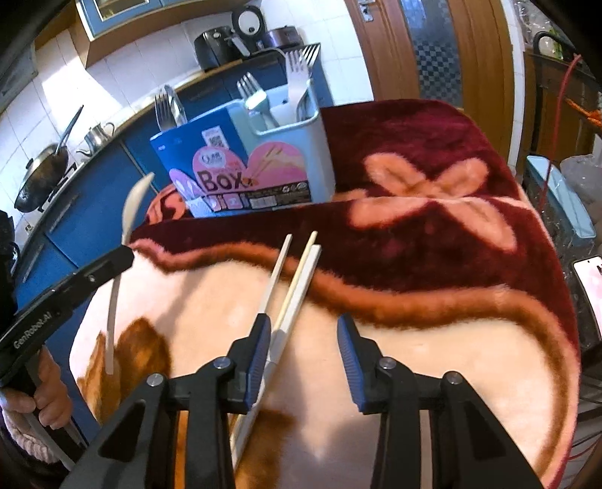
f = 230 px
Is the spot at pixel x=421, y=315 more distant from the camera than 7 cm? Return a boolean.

True

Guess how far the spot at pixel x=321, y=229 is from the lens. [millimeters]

Approximately 183 mm

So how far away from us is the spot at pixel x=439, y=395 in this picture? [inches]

Approximately 2.5 in

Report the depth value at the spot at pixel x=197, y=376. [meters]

Approximately 0.069 m

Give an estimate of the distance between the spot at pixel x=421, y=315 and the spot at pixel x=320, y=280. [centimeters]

Approximately 7.0 cm

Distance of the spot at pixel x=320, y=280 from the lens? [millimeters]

Approximately 155 mm

